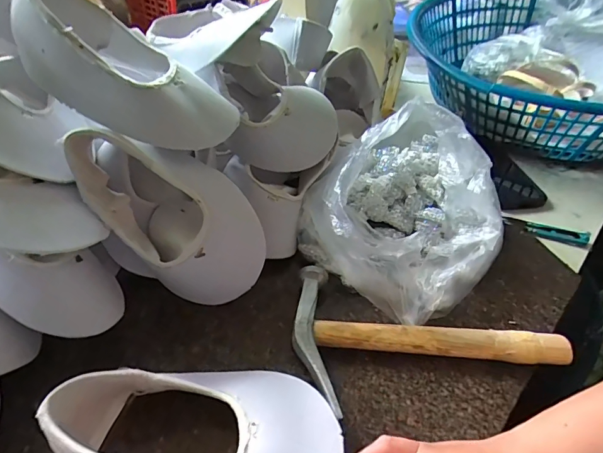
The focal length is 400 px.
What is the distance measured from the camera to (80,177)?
30.8 cm

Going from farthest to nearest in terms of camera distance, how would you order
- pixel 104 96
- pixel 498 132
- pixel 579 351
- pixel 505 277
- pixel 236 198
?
pixel 579 351 → pixel 498 132 → pixel 505 277 → pixel 236 198 → pixel 104 96

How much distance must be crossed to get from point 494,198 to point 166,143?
344 mm

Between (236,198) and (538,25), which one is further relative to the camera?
(538,25)

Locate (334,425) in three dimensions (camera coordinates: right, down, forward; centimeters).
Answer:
(2.4, 14.4, 29.1)

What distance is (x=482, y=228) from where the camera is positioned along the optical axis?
1.399 feet

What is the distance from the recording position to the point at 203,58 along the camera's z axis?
393 mm

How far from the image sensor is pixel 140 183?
0.38 metres

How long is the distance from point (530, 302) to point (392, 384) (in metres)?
0.18

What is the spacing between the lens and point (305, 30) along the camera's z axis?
0.52 meters

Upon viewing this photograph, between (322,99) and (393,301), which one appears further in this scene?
(322,99)

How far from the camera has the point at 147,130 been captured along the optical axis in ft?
1.07

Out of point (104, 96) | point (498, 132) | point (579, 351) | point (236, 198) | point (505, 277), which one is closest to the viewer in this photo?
point (104, 96)

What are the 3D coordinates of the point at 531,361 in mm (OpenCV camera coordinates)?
(197, 116, 347)

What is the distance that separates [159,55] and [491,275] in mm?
394

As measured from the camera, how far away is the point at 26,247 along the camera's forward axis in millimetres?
268

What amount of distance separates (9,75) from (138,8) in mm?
1756

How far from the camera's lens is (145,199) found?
0.38m

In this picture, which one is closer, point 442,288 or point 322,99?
point 442,288

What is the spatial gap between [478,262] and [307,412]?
22.2cm

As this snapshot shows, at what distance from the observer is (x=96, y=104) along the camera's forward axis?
1.023 ft

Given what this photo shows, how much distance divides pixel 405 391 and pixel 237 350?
14.7cm

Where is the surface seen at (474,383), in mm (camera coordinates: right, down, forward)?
(146, 133, 342)
